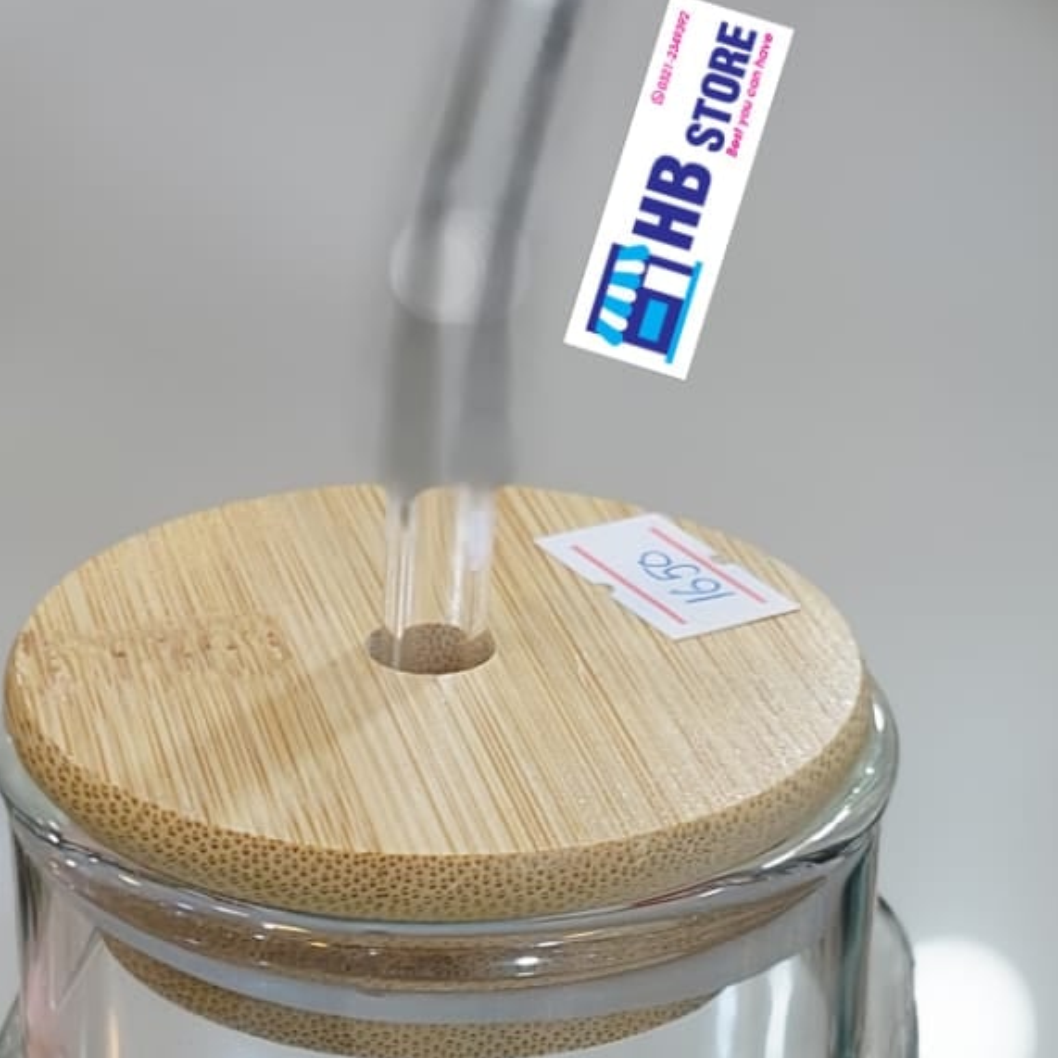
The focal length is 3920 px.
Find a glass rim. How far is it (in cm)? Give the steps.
Pixel: (480, 938)
Opposite edges: (19, 832), (873, 832)
Size in the image = 873 - 19 = 854 px
Physical size ≈ 6.7 cm
Distance from the camera = focal length · physical size / size in the image = 3920 · 6.7 / 854 = 30.8 cm
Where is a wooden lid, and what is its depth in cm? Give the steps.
Pixel: (410, 764)
Opposite edges: (13, 693), (860, 753)
Size in the image = √((860 - 13)² + (753 - 693)²) = 849 px
Physical size ≈ 6.7 cm
Distance from the camera = focal length · physical size / size in the image = 3920 · 6.7 / 849 = 30.9 cm
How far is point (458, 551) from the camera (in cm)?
31.6
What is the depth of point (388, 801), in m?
0.302
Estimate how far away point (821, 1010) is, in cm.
33.9
